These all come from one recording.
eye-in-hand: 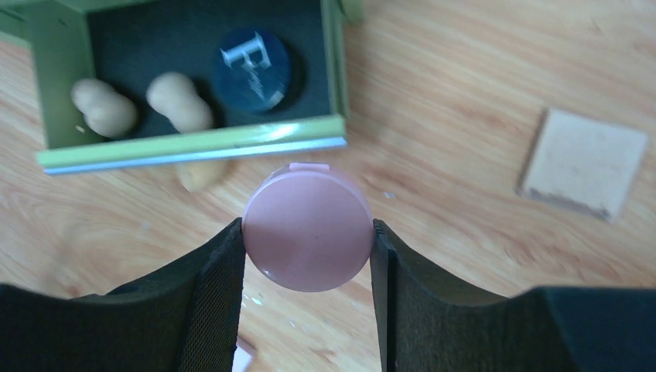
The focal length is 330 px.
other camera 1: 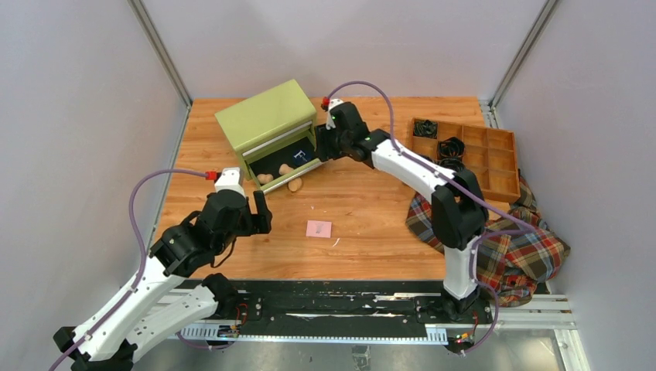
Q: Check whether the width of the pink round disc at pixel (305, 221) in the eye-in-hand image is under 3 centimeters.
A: no
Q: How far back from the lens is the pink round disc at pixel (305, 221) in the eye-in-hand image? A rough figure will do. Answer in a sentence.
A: The pink round disc at pixel (305, 221) in the eye-in-hand image is at a depth of 13 centimeters.
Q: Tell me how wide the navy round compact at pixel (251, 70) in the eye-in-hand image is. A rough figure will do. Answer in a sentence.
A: For the navy round compact at pixel (251, 70) in the eye-in-hand image, the width is 6 centimeters.
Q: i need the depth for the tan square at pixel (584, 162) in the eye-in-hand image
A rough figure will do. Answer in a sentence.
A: The image puts the tan square at pixel (584, 162) in the eye-in-hand image at a depth of 24 centimeters.
